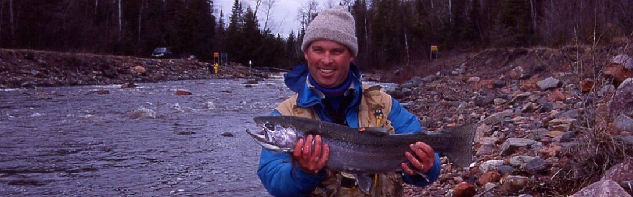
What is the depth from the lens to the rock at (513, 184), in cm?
617.6
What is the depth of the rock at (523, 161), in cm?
701.6
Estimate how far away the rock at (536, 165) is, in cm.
655.9
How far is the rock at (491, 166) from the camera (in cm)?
719.5
